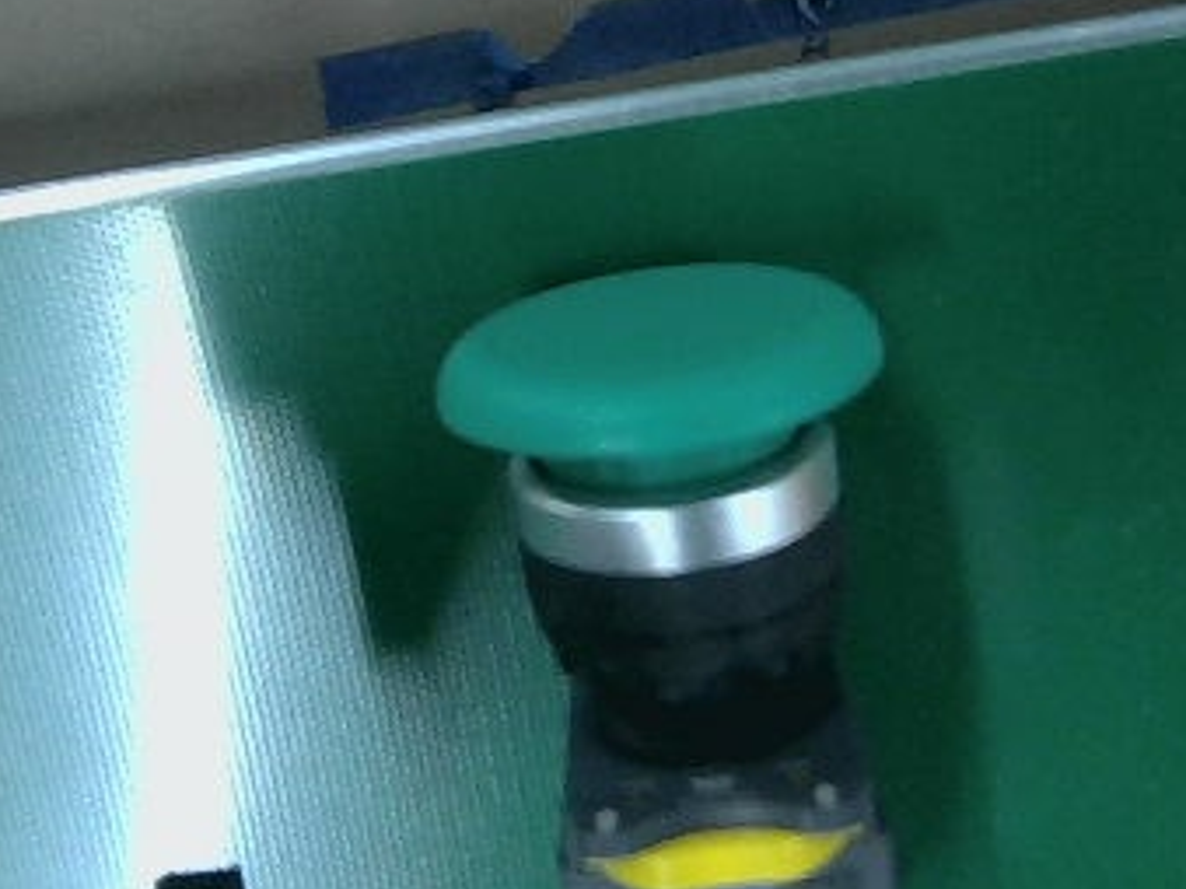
| viewer distance to the green button at pixel (662, 376) | 149 millimetres. |
| object length the green button at pixel (662, 376) | 43 millimetres. |
